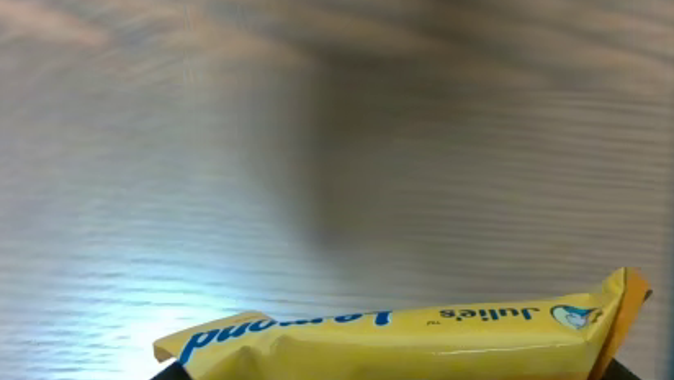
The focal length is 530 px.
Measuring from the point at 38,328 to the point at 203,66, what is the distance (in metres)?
0.103

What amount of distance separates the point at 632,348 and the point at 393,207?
4.48 inches

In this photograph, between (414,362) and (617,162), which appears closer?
(414,362)

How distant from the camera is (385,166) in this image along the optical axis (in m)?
0.195

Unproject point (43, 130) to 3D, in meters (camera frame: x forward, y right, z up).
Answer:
(0.187, -0.097, 0.020)

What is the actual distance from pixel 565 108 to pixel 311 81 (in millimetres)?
99

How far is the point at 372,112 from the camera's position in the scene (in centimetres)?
19.4

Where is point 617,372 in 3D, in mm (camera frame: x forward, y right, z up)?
(73, 40, -26)

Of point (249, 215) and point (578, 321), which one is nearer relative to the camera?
point (578, 321)

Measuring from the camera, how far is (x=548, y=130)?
199 mm

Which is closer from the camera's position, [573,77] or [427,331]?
[427,331]

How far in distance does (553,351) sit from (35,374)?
17.9 centimetres

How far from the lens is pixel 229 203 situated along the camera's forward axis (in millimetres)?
191

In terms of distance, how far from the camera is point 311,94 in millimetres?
192

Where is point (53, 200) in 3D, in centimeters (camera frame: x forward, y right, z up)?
(18.8, -9.4, -0.3)

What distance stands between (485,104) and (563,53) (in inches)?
1.52

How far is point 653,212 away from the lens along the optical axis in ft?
0.666

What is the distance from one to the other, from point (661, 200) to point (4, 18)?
24.9 cm

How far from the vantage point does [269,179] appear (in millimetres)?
192

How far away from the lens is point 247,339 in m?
0.078

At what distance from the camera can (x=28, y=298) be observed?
188mm
